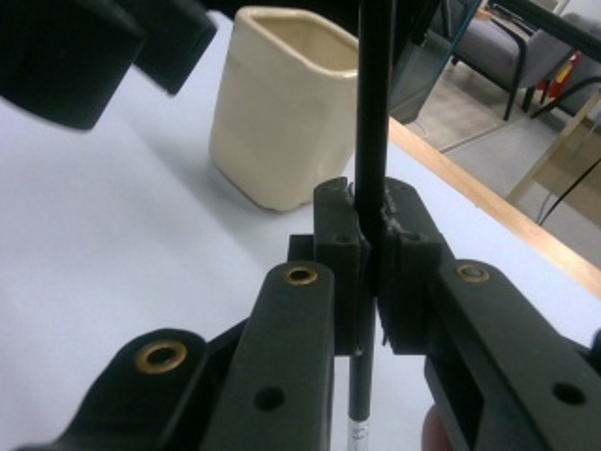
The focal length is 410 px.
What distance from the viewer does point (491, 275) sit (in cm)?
7.1

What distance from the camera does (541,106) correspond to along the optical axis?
11.235ft

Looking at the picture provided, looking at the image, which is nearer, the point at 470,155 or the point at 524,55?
the point at 470,155

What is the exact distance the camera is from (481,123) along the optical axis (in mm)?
2746

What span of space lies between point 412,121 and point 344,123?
2.05 meters

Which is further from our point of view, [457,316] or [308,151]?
[308,151]

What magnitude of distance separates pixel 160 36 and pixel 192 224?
18.5cm

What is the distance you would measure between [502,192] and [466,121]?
0.80 meters

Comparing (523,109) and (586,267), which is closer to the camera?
(586,267)

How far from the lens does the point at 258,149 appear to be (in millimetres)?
258

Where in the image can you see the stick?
[372, 113]

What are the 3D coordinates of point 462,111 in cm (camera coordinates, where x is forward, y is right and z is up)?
(277.6, 114.0, 79.7)

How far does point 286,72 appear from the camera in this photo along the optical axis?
220 mm

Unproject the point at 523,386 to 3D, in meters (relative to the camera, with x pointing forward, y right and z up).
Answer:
(0.048, 0.027, -0.020)

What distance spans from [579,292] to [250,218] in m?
0.30

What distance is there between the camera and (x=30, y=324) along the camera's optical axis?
18.6 cm

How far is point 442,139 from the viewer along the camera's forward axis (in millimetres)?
2296

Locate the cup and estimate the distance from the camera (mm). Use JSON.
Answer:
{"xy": [286, 117], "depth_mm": 233}

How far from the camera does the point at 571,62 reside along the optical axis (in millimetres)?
3273
